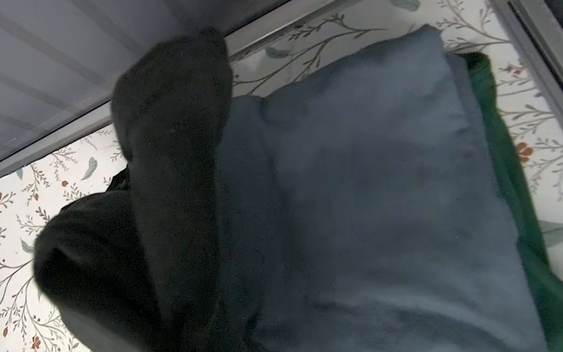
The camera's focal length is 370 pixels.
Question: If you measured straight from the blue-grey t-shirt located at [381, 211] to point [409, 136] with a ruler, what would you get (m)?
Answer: approx. 0.050m

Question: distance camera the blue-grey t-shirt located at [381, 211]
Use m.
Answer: approx. 0.280m

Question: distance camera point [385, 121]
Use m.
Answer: approx. 0.274m

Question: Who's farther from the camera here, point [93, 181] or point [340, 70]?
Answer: point [93, 181]

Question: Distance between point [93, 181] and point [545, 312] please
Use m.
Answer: approx. 0.369m

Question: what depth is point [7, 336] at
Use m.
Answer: approx. 0.360m

